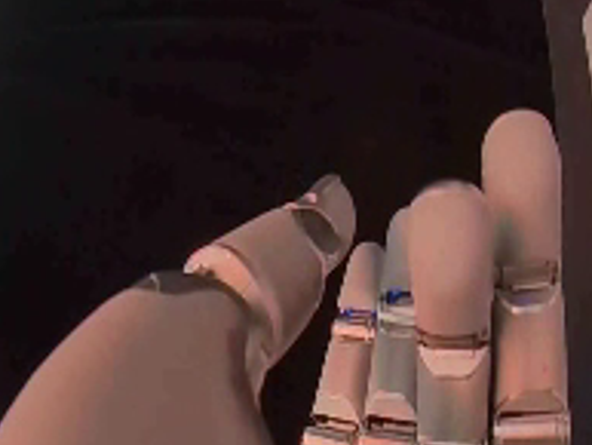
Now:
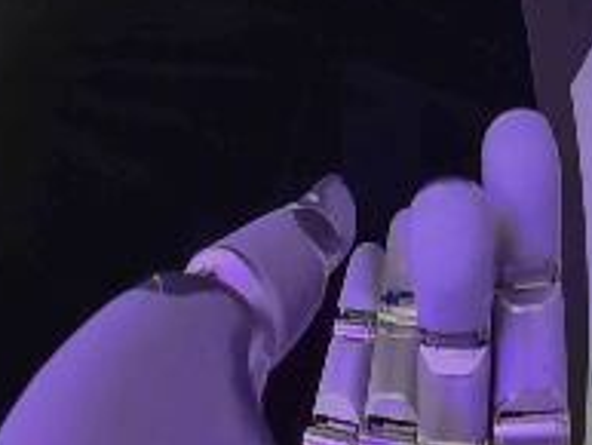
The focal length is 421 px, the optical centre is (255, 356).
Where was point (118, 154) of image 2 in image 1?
[128, 114]
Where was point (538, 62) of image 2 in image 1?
[548, 1]
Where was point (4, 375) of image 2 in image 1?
[22, 340]
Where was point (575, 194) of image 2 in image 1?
[588, 125]
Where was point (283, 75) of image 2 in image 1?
[292, 26]
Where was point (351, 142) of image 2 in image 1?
[362, 90]
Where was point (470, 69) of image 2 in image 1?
[480, 14]
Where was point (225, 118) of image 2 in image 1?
[235, 71]
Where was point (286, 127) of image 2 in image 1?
[297, 77]
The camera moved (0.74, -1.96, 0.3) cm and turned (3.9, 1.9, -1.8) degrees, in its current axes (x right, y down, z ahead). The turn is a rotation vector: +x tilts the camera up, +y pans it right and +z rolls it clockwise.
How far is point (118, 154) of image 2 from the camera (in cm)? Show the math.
In image 1: (128, 114)
Lens distortion: too large to triangulate
Depth by eye ≈ 79.4 cm
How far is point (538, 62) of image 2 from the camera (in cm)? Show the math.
In image 1: (548, 1)
Lens distortion: too large to triangulate
Depth by eye ≈ 36.5 cm
